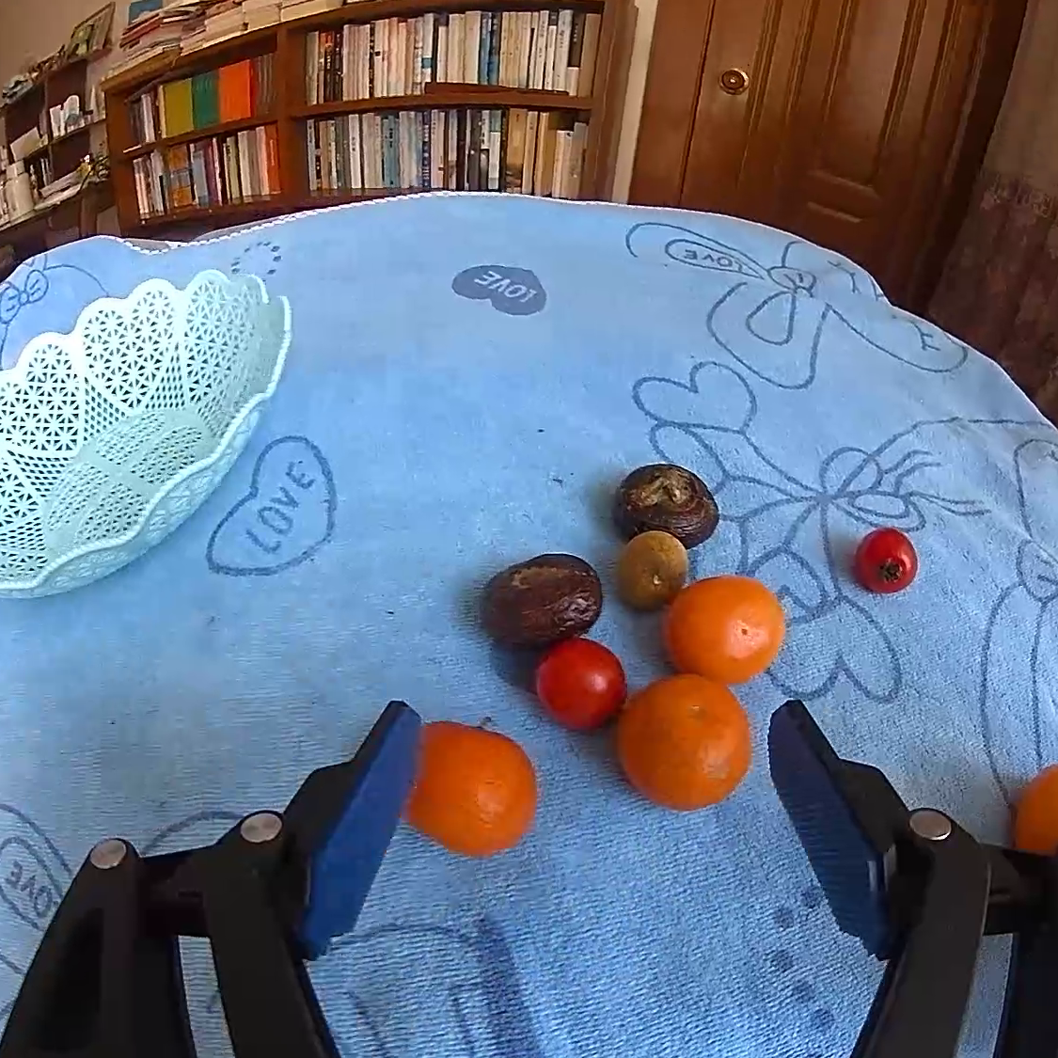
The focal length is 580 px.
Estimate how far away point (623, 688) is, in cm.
17.4
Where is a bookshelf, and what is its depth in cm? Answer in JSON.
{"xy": [371, 106], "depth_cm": 98.1}
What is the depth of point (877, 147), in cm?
98.6
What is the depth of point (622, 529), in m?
0.229
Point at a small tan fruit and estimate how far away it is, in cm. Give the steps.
Location: (650, 568)
Edges: (651, 530), (651, 611)
Apparent size = 611 - 530 = 81 px
Physical size ≈ 2.9 cm
Distance from the camera = focal length * physical size / apparent size = 580 * 2.9 / 81 = 20.8 cm
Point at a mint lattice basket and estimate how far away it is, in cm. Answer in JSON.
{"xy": [100, 434], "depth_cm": 23.2}
